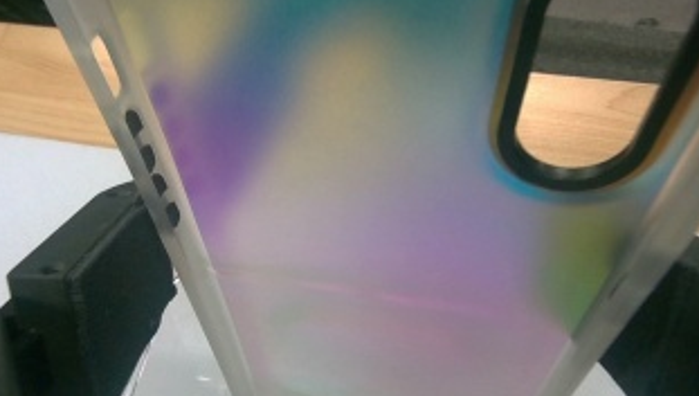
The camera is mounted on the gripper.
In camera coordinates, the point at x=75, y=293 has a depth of 6.4cm.
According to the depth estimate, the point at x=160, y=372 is 16.4cm from the camera.
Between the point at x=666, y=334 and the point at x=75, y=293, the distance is 8.7cm.
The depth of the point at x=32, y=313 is 6.5cm.
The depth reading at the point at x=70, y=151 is 22.1cm.
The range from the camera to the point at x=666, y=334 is 7.6cm.
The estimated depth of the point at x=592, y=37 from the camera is 128.8cm.
